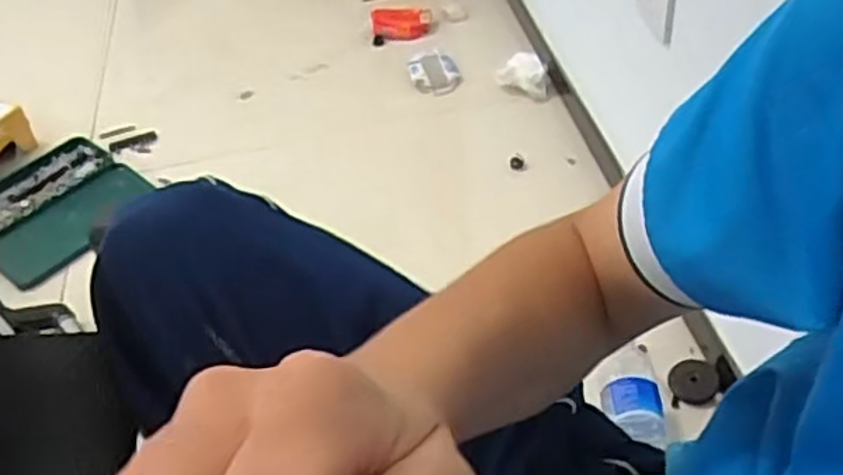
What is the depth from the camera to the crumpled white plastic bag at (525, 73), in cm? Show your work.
Edges: (495, 77), (548, 77)
True size across the view ≈ 8.8 cm
Size in the image = 548 - 495 = 53 px
Focal length ≈ 830 px
Distance from the camera = focal length * true size / size in the image = 830 * 8.8 / 53 = 137.8 cm
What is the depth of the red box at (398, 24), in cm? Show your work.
Edges: (372, 27), (433, 21)
True size across the view ≈ 11.6 cm
Size in the image = sqrt((433 - 372)^2 + (27 - 21)^2) = 61 px
Distance from the camera = focal length * true size / size in the image = 830 * 11.6 / 61 = 157.8 cm
